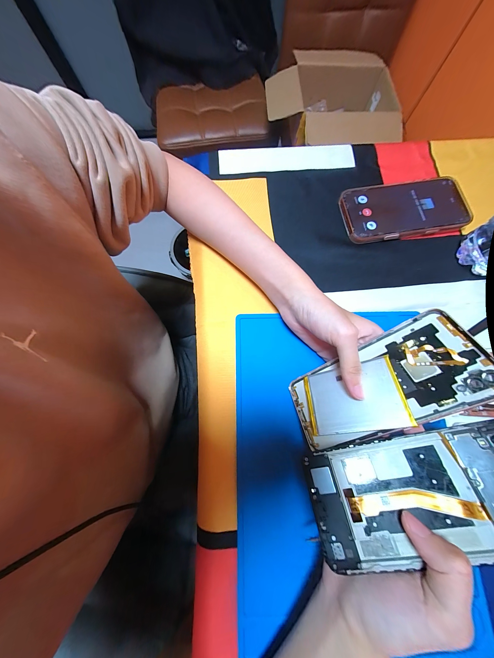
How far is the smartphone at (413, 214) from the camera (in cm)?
28.9
